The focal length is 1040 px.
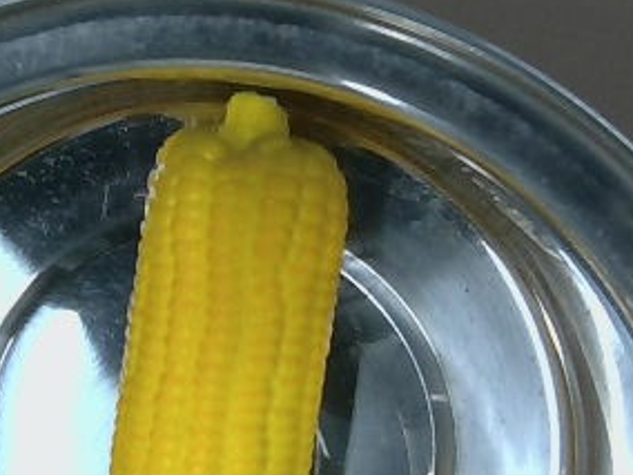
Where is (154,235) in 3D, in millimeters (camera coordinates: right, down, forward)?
(-36, 0, 228)

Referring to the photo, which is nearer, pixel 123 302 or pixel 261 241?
pixel 261 241

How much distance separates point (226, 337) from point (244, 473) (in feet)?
0.103

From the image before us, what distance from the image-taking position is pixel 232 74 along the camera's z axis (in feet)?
0.622

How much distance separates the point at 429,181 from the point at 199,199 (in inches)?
2.37

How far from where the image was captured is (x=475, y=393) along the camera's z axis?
0.279 m

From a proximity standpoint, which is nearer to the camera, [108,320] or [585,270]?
[585,270]

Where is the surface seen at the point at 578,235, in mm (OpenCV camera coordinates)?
(49, -1, 201)

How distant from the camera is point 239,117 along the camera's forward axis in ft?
0.750

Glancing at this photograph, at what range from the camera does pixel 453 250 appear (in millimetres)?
265

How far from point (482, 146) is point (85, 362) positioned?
0.483 feet

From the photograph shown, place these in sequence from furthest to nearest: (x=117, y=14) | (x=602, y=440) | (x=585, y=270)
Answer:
(x=602, y=440), (x=585, y=270), (x=117, y=14)

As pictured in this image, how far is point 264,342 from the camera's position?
0.229m

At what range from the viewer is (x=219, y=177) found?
22.5 centimetres

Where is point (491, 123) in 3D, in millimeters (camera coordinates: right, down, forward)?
(32, -21, 192)

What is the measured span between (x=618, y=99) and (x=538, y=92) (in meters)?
0.139

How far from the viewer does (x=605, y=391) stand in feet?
0.811

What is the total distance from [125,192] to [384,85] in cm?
11.1

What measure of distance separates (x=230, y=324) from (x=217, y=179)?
0.032m

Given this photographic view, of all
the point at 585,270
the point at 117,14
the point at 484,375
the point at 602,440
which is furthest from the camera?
the point at 484,375

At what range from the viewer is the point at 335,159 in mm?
254

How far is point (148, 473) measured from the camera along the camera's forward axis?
9.27 inches
